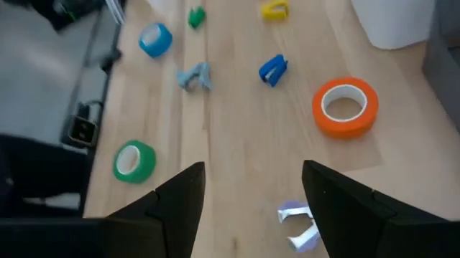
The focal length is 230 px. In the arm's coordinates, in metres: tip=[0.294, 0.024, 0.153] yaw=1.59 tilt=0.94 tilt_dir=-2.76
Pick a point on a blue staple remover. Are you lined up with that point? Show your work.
Blue staple remover: at (272, 70)
Going straight down, the gripper lands at: (309, 215)
Offset right in the picture ≈ -0.016 m
Offset up in the picture ≈ 0.178 m
Picture right, in the arm's axes = (cos(yaw), sin(yaw)) = (cos(1.59), sin(1.59)) = (-0.019, 1.000)
Picture up, in the arm's axes = (-sin(yaw), cos(yaw)) = (-1.000, -0.019)
Move = offset right × picture right + offset up × picture up = -0.016 × (-0.019, 1.000) + 0.178 × (-1.000, -0.019) = (-0.178, -0.019) m
Goal = tip + move = (0.294, 0.024) + (-0.178, -0.019) = (0.116, 0.005) m
Distance to move = √((-0.178)² + (-0.019)²) = 0.179 m
Lined up (within 0.02 m)? 0.179 ≥ 0.02, so no
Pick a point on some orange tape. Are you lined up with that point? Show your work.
Orange tape: at (348, 87)
Going straight down, the gripper lands at: (309, 215)
Offset right in the picture ≈ 0.064 m
Offset up in the picture ≈ 0.122 m
Picture right, in the arm's axes = (cos(yaw), sin(yaw)) = (cos(1.59), sin(1.59)) = (-0.019, 1.000)
Picture up, in the arm's axes = (-sin(yaw), cos(yaw)) = (-1.000, -0.019)
Move = offset right × picture right + offset up × picture up = 0.064 × (-0.019, 1.000) + 0.122 × (-1.000, -0.019) = (-0.123, 0.062) m
Goal = tip + move = (0.294, 0.024) + (-0.123, 0.062) = (0.171, 0.086) m
Distance to move = √((-0.123)² + 0.062²) = 0.138 m
Lined up (within 0.02 m)? 0.138 ≥ 0.02, so no
